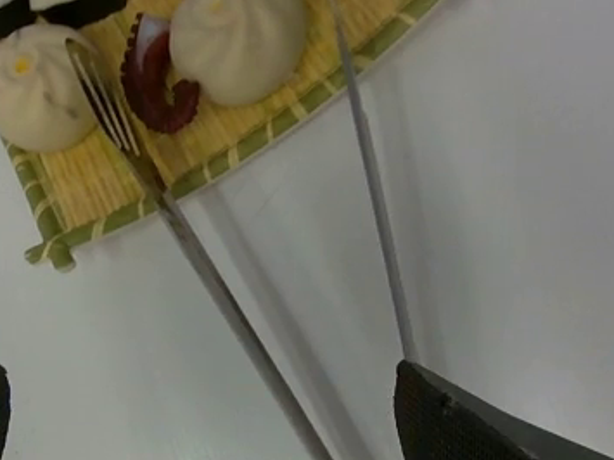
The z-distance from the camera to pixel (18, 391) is 301 mm.
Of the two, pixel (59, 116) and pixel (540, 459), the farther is pixel (59, 116).
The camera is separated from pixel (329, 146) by 299 mm.
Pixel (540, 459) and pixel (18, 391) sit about 269 mm from each other.
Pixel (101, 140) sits 314 mm from the camera.
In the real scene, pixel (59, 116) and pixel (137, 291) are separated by 85 mm, point to point.
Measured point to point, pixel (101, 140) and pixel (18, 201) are 54 mm apart.
